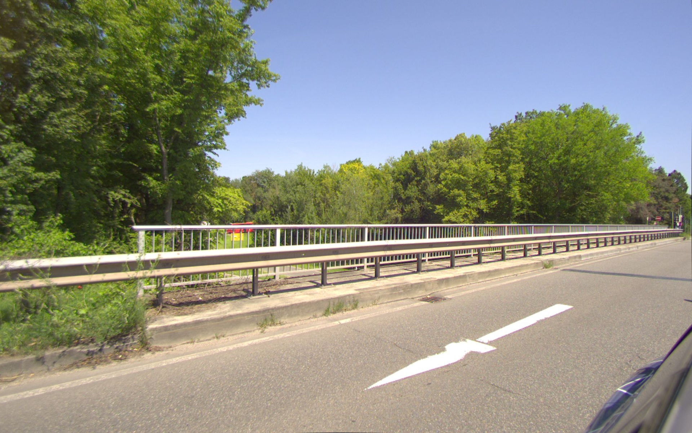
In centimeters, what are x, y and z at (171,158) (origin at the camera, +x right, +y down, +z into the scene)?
(-620, -190, 1307)

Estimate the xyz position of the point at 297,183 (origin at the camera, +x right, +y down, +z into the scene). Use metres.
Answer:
(-9.28, -6.02, 76.41)

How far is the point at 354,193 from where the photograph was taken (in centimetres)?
4912

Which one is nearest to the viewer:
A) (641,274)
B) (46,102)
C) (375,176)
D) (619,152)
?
(46,102)

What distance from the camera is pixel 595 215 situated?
130 ft

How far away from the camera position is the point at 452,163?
3864cm

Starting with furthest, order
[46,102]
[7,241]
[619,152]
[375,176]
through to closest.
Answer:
[375,176]
[619,152]
[46,102]
[7,241]

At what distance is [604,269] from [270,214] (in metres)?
66.2

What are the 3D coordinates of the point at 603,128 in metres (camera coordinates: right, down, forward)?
(26.25, -8.05, 35.84)

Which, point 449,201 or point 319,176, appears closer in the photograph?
point 449,201

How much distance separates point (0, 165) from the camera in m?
7.48

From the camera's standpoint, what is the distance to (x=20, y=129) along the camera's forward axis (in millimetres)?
7822

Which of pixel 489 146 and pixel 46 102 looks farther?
pixel 489 146

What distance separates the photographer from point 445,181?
38149mm

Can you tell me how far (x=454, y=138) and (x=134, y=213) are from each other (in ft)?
116

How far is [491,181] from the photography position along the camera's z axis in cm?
3675

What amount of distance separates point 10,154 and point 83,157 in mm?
3917

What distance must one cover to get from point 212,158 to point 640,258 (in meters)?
17.9

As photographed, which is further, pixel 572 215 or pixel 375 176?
pixel 375 176

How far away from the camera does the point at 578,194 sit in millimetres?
41913

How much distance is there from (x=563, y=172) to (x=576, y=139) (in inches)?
217

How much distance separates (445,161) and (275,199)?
39.1m

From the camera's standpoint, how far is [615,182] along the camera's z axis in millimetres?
37594
